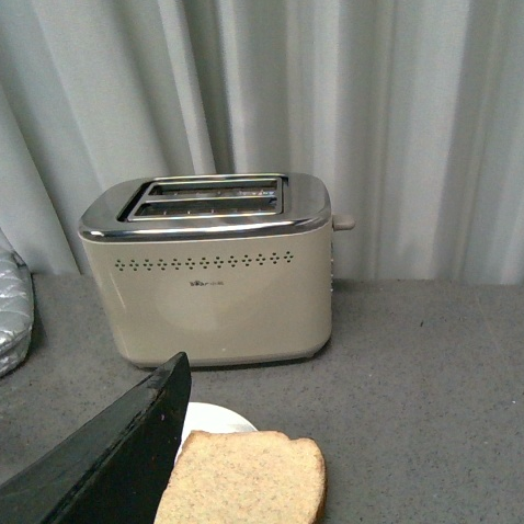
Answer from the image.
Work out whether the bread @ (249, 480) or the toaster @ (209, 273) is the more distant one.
The toaster

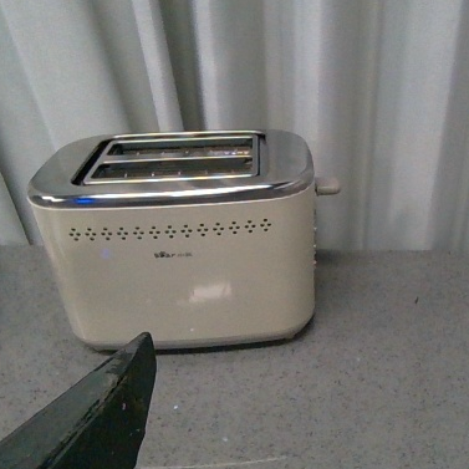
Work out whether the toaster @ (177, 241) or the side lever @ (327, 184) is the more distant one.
The side lever

